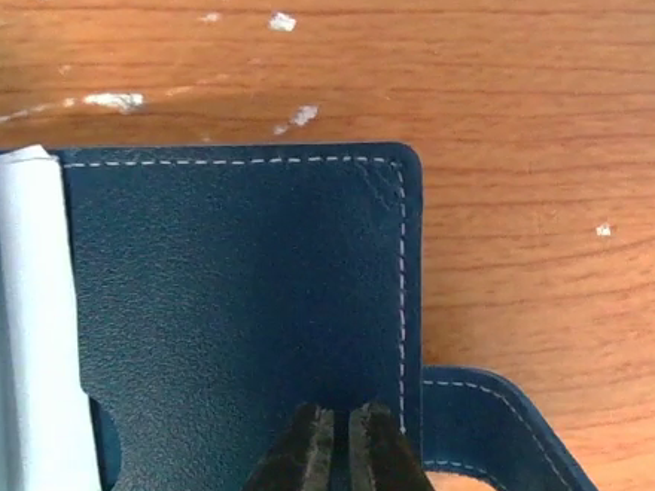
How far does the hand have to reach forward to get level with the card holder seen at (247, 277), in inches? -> 0.4 in
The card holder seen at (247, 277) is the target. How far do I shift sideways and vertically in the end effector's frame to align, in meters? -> 0.016 m left and 0.024 m up
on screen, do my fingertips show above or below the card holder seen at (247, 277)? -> below
